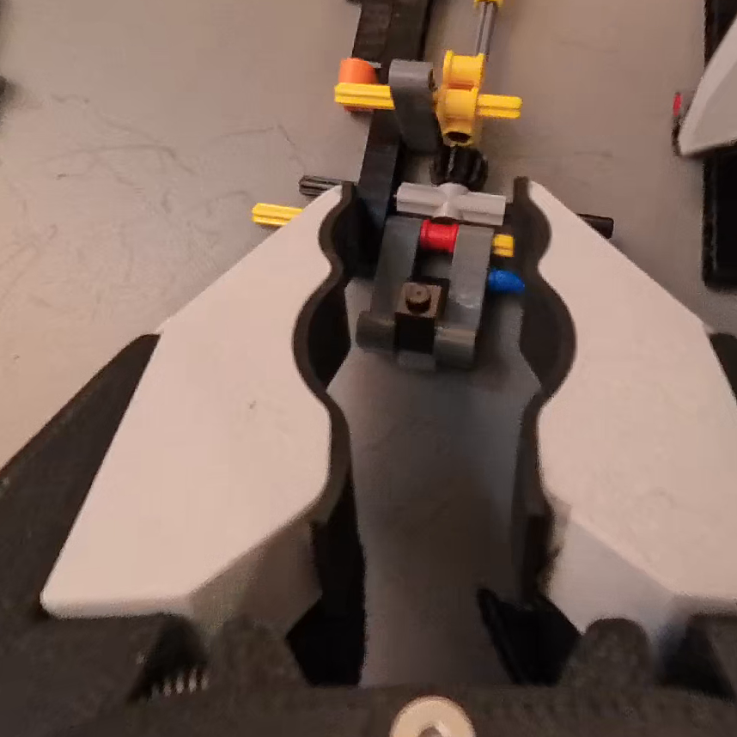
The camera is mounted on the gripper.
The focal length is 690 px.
closer: the spot at pixel (x=615, y=415) or the spot at pixel (x=23, y=17)	The spot at pixel (x=615, y=415)
distance the spot at pixel (x=23, y=17) to the spot at pixel (x=454, y=362)	14.1 cm
point-to-point distance the spot at pixel (x=170, y=231)–the spot at pixel (x=433, y=716)	13.2 cm
lens-to-spot at pixel (x=14, y=63) distance	17.3 cm
the spot at pixel (x=170, y=231) depth (from camera)	16.3 cm
